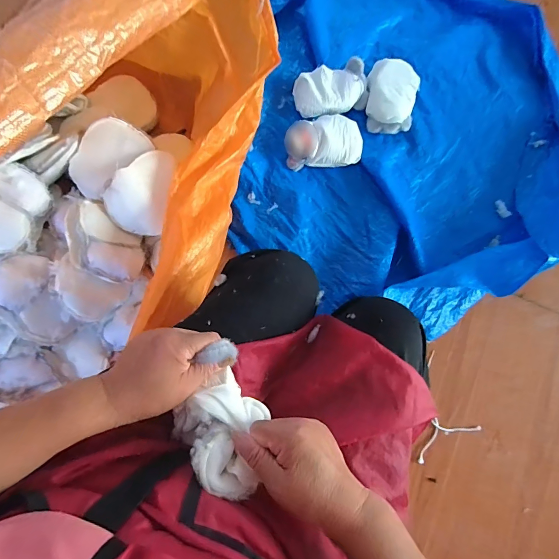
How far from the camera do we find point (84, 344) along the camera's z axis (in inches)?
28.81

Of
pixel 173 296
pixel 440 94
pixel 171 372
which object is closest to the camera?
pixel 171 372

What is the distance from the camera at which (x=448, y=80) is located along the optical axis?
3.040 ft

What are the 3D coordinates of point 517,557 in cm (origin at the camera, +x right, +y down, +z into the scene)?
(47.9, 55.9, 72.2)

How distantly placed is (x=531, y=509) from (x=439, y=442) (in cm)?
22.1

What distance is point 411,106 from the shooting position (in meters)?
0.871

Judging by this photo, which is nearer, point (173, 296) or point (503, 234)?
point (173, 296)

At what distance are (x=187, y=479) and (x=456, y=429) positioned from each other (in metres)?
0.645

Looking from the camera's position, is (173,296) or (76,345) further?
(76,345)

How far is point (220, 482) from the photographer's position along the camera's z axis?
323mm

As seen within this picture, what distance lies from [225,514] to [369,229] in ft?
2.187

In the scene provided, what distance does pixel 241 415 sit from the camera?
0.350m

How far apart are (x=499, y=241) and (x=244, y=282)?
661mm

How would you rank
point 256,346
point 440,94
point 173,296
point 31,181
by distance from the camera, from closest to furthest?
point 256,346 → point 173,296 → point 31,181 → point 440,94

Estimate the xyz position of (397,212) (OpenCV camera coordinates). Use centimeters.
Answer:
(26.7, -15.1, 81.7)

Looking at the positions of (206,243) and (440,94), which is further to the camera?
(440,94)

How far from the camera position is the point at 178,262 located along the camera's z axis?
0.616 m

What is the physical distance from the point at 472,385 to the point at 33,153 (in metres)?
1.022

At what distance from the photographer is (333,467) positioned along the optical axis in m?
0.315

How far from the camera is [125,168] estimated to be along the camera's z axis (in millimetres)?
698

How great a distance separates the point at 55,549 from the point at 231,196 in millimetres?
626

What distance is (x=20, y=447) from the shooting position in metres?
0.293

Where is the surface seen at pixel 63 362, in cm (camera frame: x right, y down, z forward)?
(-43.2, 16.7, 72.0)
